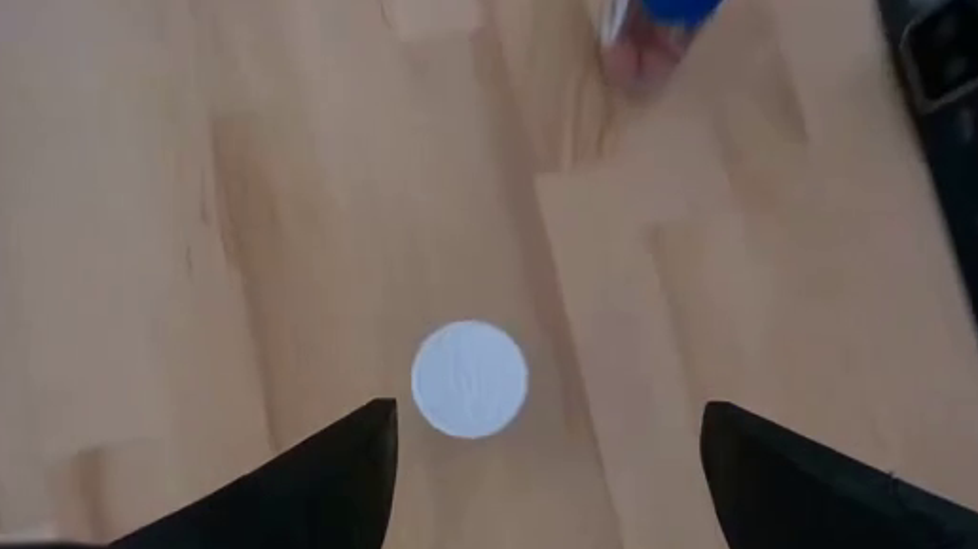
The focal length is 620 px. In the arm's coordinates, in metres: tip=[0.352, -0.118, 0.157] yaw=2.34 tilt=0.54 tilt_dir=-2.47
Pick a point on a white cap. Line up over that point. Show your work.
White cap: pixel (470, 377)
Spot straight below the gripper: (509, 439)
Gap right in the image ≈ -0.017 m
Gap up in the image ≈ 0.020 m
Image right, in the arm's axes = (cos(yaw), sin(yaw)) = (cos(2.34), sin(2.34)) = (-0.696, 0.718)
Image up, in the arm's axes = (-sin(yaw), cos(yaw)) = (-0.718, -0.696)
Move = gap right × image right + gap up × image up = -0.017 × (-0.696, 0.718) + 0.020 × (-0.718, -0.696) = (-0.003, -0.026) m
Goal = tip + move = (0.352, -0.118) + (-0.003, -0.026) = (0.349, -0.144) m
Length of the move = √((-0.003)² + (-0.026)²) = 0.026 m
Lined up already (within 0.02 m)? 0.026 ≥ 0.02, so no
